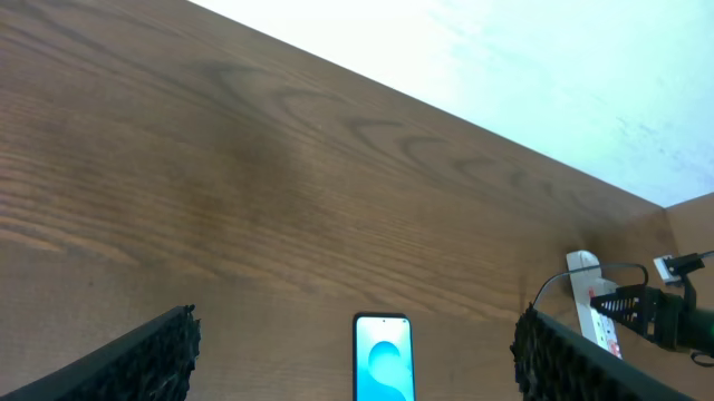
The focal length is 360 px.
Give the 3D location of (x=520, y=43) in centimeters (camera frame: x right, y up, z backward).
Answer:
(22.9, 22.4, -51.3)

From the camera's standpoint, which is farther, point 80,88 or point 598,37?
point 598,37

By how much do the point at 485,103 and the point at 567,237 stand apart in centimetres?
30.4

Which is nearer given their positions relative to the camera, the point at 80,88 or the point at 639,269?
the point at 80,88

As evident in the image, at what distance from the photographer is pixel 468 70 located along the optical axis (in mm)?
559

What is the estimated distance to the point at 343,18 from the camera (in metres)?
0.485

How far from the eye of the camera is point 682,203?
0.903 m

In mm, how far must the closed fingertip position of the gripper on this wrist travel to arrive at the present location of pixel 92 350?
317

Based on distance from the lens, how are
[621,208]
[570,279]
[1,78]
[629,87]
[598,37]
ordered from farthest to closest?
[621,208] > [570,279] > [629,87] > [598,37] > [1,78]

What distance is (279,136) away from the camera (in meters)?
0.463

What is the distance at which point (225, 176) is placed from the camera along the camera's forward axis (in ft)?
1.349

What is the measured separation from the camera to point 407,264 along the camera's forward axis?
19.08 inches

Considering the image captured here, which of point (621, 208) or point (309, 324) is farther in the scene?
point (621, 208)

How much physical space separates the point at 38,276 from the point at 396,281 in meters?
0.361

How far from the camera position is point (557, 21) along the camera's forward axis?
480mm

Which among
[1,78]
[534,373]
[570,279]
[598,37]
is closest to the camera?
[534,373]

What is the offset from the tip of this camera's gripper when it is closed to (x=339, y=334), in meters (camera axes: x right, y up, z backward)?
(-0.022, -0.116, -0.311)

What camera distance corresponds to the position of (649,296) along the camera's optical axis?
481 millimetres

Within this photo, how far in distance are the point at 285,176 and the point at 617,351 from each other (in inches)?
23.51

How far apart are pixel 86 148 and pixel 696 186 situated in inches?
45.98

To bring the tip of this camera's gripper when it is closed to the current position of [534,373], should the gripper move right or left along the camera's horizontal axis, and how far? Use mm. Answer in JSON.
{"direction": "right", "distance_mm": 42}

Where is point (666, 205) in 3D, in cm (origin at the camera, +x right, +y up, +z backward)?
(79.2, -1.1, -92.8)

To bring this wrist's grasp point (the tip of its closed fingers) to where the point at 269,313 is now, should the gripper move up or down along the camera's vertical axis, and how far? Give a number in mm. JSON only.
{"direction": "down", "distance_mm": 84}

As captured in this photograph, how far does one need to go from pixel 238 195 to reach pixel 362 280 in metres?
0.177

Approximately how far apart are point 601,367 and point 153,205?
392 mm

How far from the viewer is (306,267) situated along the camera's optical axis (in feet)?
1.366

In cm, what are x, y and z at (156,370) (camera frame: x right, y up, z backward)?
(-4.4, -3.7, -7.8)
